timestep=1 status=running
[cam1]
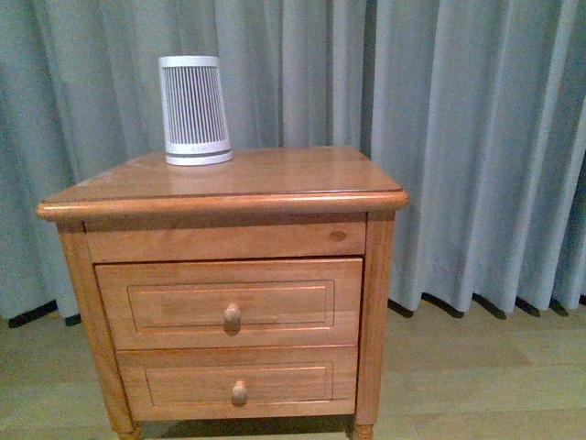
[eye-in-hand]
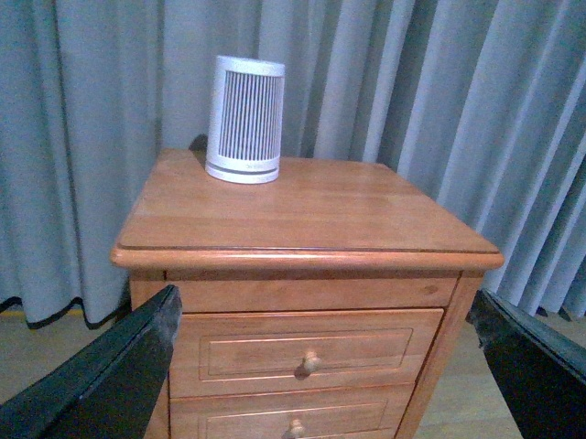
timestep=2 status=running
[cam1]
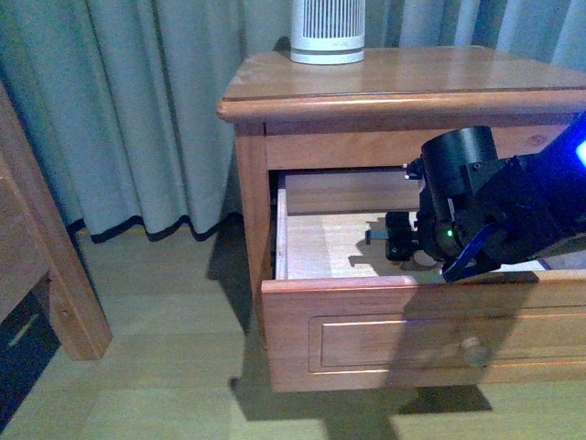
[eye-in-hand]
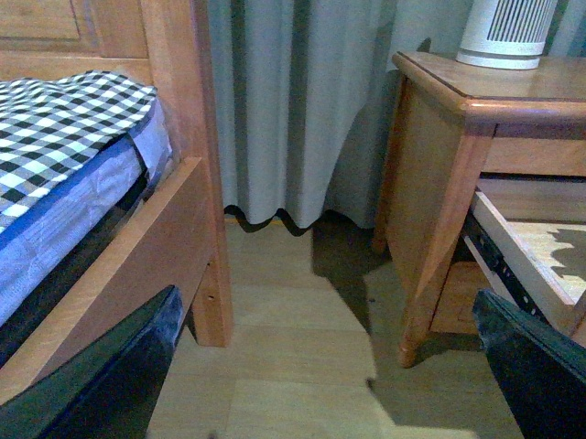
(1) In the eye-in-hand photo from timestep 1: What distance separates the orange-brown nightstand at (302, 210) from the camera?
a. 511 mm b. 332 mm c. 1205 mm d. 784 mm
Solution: a
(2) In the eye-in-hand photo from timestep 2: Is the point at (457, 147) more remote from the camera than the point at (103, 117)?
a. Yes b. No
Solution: a
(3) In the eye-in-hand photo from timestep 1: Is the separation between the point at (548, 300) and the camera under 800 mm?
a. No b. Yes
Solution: a
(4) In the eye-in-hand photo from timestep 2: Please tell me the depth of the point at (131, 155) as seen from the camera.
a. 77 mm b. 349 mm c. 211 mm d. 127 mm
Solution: b
